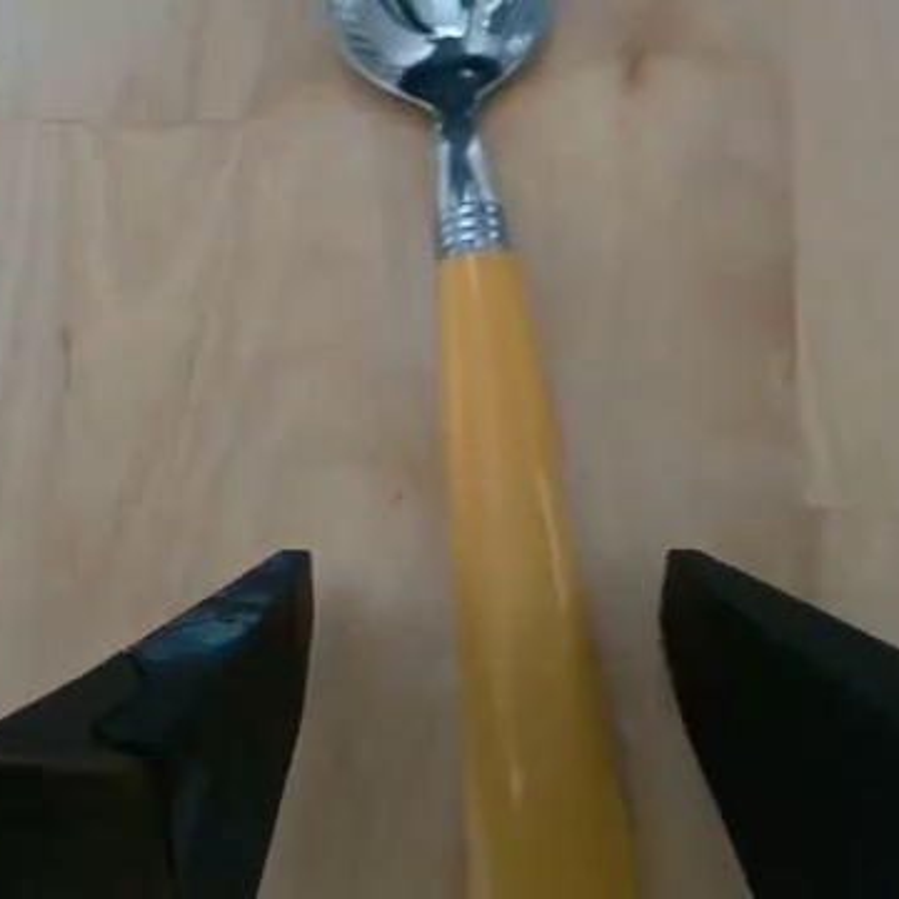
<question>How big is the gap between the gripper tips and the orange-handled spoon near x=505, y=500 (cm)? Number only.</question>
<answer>1.6</answer>
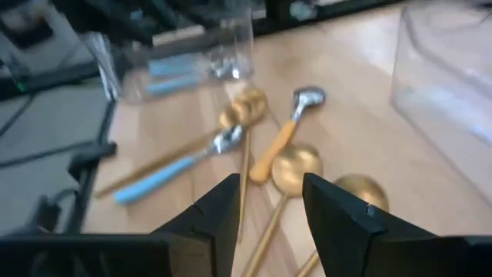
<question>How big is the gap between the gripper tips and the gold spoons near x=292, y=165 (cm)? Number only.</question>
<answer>13.0</answer>
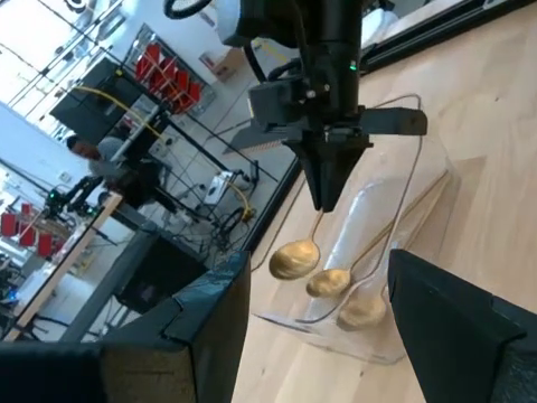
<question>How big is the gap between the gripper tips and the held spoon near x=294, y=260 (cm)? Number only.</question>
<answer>22.5</answer>
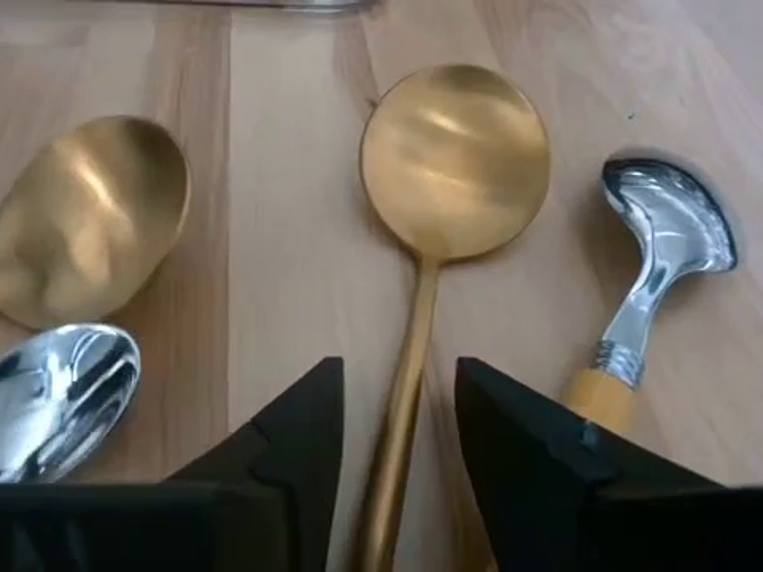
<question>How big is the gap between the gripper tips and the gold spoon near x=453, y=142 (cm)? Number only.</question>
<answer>5.6</answer>
